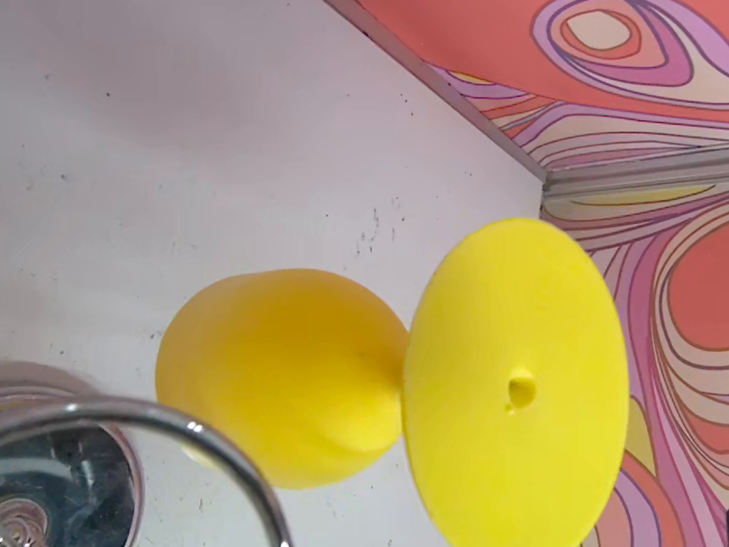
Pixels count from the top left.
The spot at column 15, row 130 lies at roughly 0.386 metres from the camera.
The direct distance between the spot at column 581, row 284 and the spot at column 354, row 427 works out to 0.084 metres.
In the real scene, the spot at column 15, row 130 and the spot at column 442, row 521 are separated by 0.372 metres, point to point.
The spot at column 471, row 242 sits 0.119 metres from the camera.
